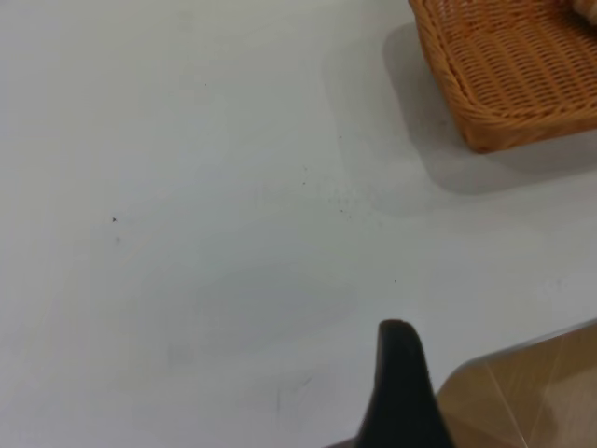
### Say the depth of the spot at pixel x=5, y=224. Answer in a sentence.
Its depth is about 48.4 centimeters.

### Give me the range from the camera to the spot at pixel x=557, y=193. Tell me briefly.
Estimated at 47.9 centimeters.

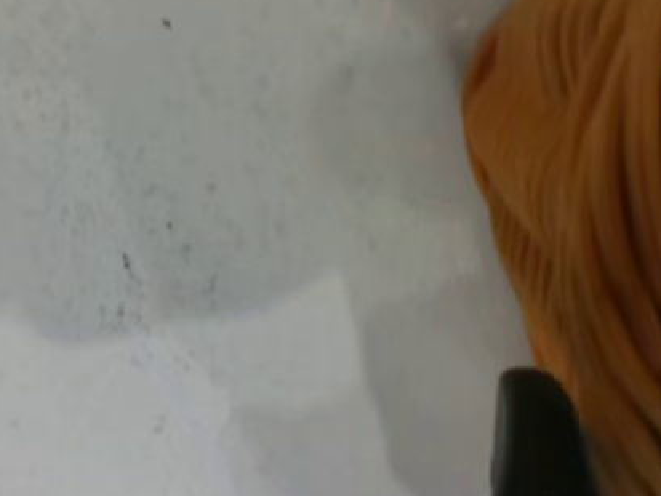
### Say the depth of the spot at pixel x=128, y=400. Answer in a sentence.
Its depth is about 18.5 centimeters.

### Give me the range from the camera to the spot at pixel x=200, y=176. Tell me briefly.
Estimated at 17.2 centimeters.

